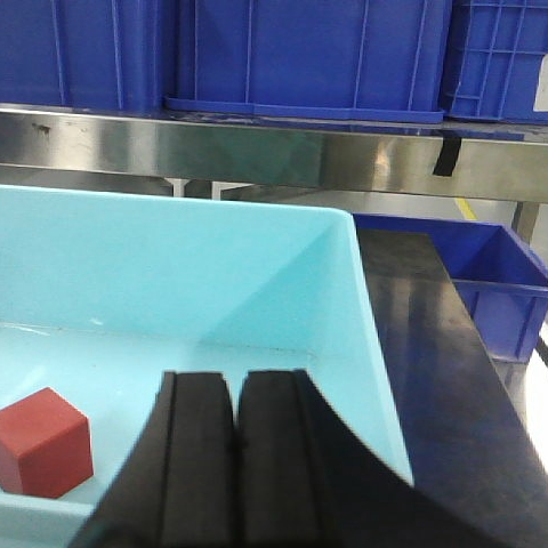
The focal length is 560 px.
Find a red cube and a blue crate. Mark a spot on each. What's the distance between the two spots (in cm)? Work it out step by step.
Red cube: pixel (39, 436), depth ≈ 23.8 cm
Blue crate: pixel (338, 59), depth ≈ 67.3 cm
Offset in the image plane ≈ 36.7 cm
Depth offset = 67.3 - 23.8 = 43.5 cm
Distance = √(offset in the image plane² + depth offset²) = √(36.7² + 43.5²) = 56.9 cm
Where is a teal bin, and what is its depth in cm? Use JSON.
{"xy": [79, 293], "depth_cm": 37.0}
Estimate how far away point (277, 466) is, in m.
0.080
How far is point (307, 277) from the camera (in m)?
0.349
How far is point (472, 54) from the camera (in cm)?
66.4
